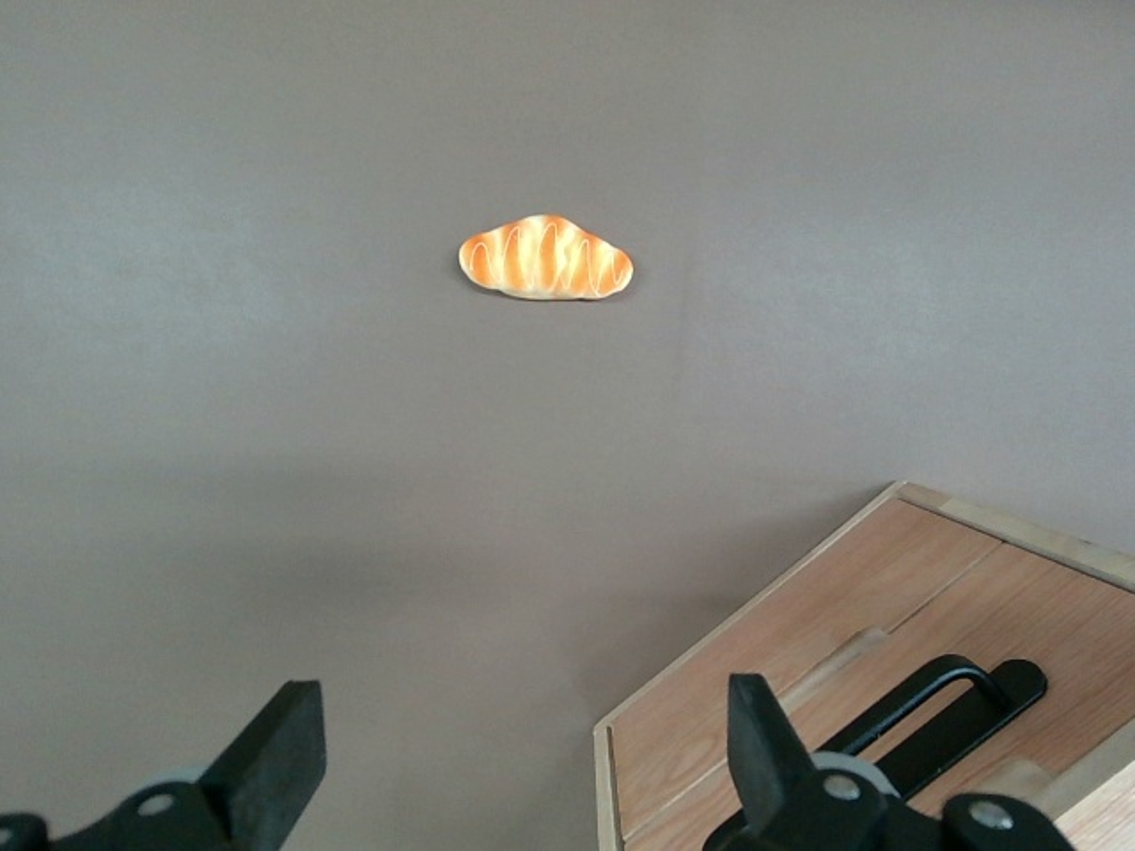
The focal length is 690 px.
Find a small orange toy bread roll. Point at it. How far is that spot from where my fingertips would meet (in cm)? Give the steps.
Where the fingertips would meet: at (521, 655), depth: about 16.3 cm
Small orange toy bread roll: at (545, 261), depth: about 52.6 cm
Forward = object depth - fingertip depth = 52.6 - 16.3 = 36.3 cm
Right of the fingertips: about -0.9 cm
Down from the fingertips: about -18.5 cm
Total distance = sqrt(forward^2 + right^2 + down^2) = sqrt(36.3^2 + (-0.9)^2 + (-18.5)^2) = 40.8 cm
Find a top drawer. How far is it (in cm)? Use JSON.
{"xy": [1066, 628], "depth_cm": 32.0}
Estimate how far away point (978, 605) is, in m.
0.37
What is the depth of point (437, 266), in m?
0.53
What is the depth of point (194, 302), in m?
0.54
